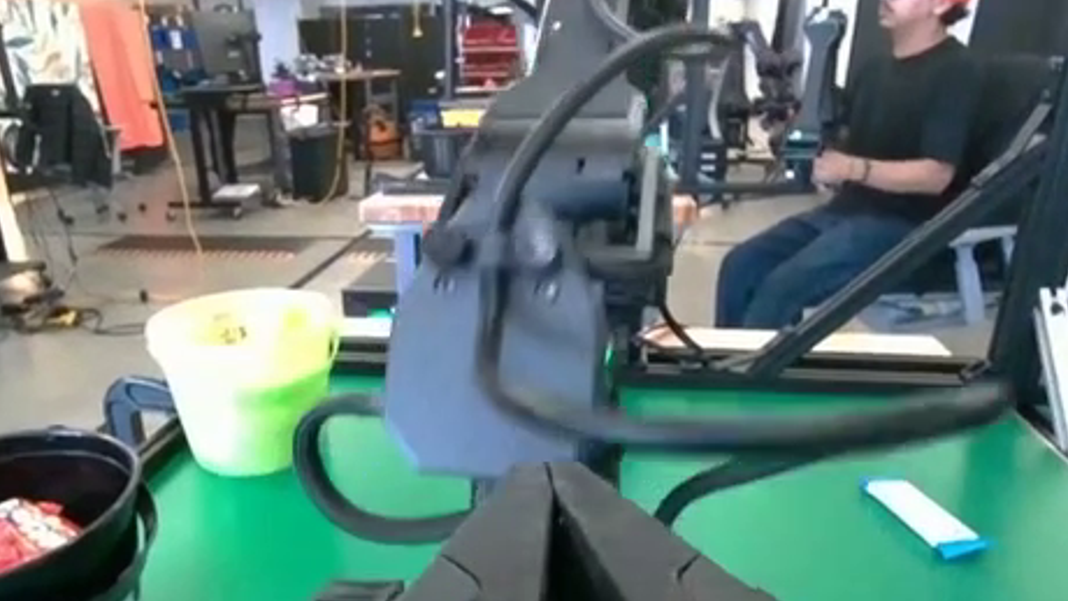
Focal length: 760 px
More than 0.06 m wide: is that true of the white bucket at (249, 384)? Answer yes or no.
Yes.
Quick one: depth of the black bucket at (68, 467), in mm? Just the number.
419
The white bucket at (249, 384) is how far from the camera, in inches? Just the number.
21.8
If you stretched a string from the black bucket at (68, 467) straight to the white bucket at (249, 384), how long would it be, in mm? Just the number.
154
